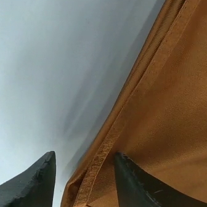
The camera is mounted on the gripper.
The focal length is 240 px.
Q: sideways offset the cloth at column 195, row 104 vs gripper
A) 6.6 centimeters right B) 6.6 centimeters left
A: A
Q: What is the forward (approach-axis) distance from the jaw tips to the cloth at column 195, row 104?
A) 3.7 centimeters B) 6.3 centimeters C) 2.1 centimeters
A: C
